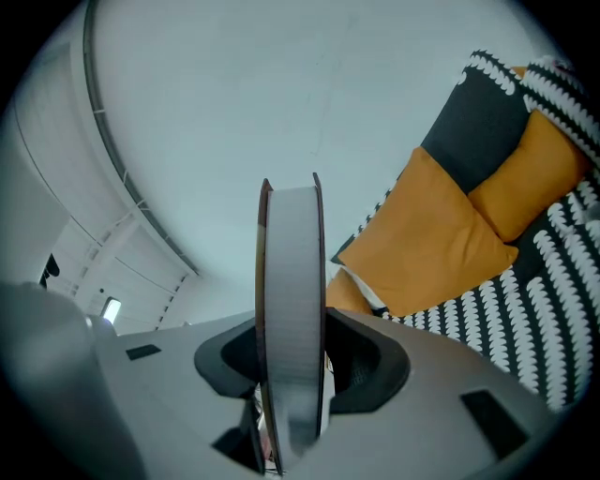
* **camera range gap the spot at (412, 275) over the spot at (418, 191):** 68 millimetres.
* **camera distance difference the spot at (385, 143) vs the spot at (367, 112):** 46 millimetres.
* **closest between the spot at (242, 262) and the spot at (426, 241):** The spot at (426, 241).
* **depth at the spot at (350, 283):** 705 millimetres.
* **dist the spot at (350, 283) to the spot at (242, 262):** 1113 millimetres.
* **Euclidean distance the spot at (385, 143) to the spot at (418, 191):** 188 millimetres.
